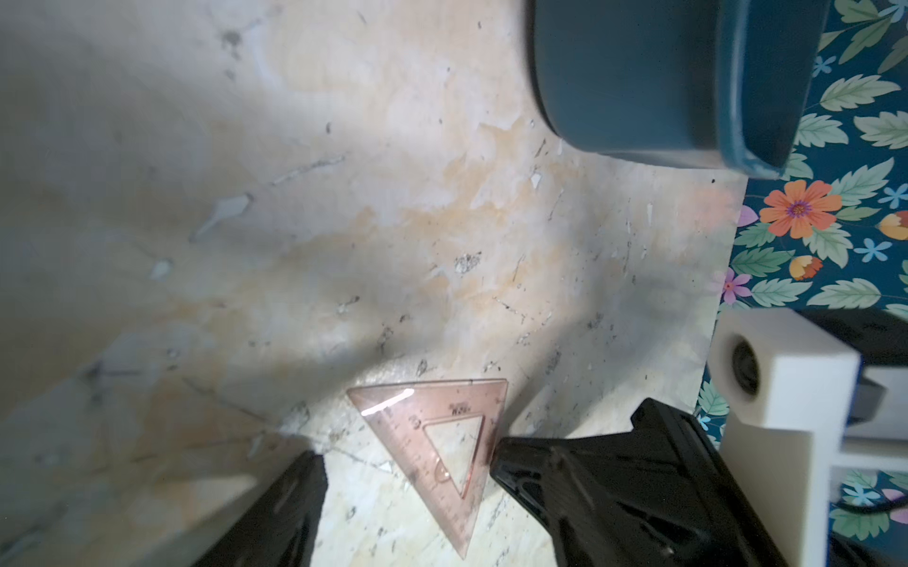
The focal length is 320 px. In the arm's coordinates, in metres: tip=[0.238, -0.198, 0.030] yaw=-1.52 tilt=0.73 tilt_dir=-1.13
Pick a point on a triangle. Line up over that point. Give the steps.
Triangle: at (405, 410)
Going straight down, the gripper lands at: (398, 424)
Error right in the image ≈ 0.003 m
Error up in the image ≈ 0.005 m
Image right, in the arm's axes = (cos(yaw), sin(yaw)) = (cos(-1.52), sin(-1.52)) = (0.051, -0.999)
Image up, in the arm's axes = (-sin(yaw), cos(yaw)) = (0.999, 0.051)
Move = error right × image right + error up × image up = 0.003 × (0.051, -0.999) + 0.005 × (0.999, 0.051) = (0.005, -0.003) m
Target = tip + move = (0.238, -0.198) + (0.005, -0.003) = (0.243, -0.201) m
Length of the move = √(0.005² + (-0.003)²) = 0.006 m
Lined up before the move (within 0.02 m)? 0.006 < 0.02, so yes
